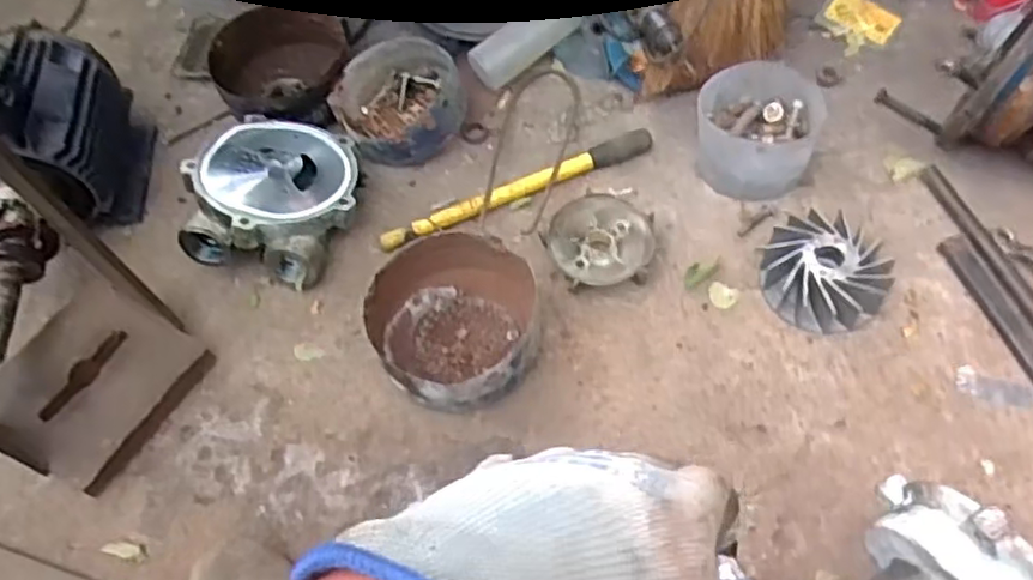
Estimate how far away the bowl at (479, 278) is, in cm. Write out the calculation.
Edge pixels: (452, 231), (452, 410)
Actual size ≈ 19.8 cm
Apparent size = 410 − 231 = 179 px
Focal length ≈ 800 px
Distance = focal length × actual size / apparent size = 800 × 19.8 / 179 = 88.5 cm
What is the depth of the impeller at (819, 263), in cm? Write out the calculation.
Edge pixels: (759, 271), (893, 271)
Actual size ≈ 15.0 cm
Apparent size = 893 − 759 = 134 px
Distance = focal length × actual size / apparent size = 800 × 15.0 / 134 = 89.6 cm
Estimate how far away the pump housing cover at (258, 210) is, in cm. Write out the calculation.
Edge pixels: (180, 173), (360, 173)
Actual size ≈ 22.2 cm
Apparent size = 360 − 180 = 180 px
Distance = focal length × actual size / apparent size = 800 × 22.2 / 180 = 98.7 cm
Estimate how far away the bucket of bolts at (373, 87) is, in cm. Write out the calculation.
Edge pixels: (327, 101), (467, 101)
Actual size ≈ 19.0 cm
Apparent size = 467 − 327 = 140 px
Distance = focal length × actual size / apparent size = 800 × 19.0 / 140 = 108.6 cm
